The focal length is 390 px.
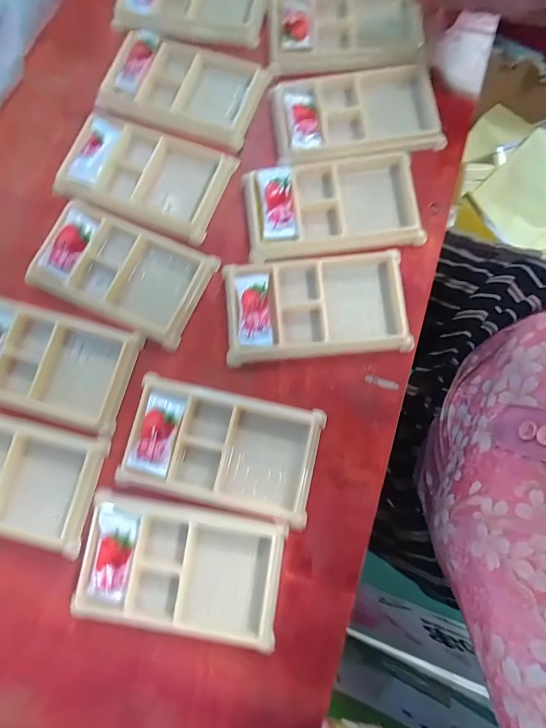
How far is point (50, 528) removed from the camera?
0.272m

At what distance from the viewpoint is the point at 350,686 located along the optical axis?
42.1 cm

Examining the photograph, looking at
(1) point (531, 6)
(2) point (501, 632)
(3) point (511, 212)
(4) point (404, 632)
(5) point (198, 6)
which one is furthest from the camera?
(3) point (511, 212)

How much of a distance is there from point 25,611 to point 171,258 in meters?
0.278

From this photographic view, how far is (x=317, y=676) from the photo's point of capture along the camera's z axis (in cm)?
25.8

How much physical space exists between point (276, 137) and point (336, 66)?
0.087 metres

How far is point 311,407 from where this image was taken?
0.947 ft

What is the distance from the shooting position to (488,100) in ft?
2.912

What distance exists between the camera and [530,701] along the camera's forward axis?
0.625 ft

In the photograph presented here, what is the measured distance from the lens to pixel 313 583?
0.266 m

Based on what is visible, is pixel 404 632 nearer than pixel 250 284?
No

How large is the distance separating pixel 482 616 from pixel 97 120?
0.462 metres

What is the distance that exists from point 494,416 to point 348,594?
163mm

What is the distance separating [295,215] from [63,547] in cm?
29.9

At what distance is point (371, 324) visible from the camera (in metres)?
0.294

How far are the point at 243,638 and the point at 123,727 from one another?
96mm

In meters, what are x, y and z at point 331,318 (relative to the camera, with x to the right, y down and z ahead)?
(0.044, -0.034, 0.292)

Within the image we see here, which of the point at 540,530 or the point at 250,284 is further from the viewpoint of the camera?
the point at 250,284

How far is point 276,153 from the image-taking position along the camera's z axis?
329mm

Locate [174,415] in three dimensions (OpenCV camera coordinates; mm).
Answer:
(-72, 37, 286)

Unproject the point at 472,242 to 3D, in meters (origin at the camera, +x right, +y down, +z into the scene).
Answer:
(0.365, -0.222, 0.717)

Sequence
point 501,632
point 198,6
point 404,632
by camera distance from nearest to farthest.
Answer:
point 501,632 → point 198,6 → point 404,632

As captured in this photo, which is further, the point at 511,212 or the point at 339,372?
the point at 511,212
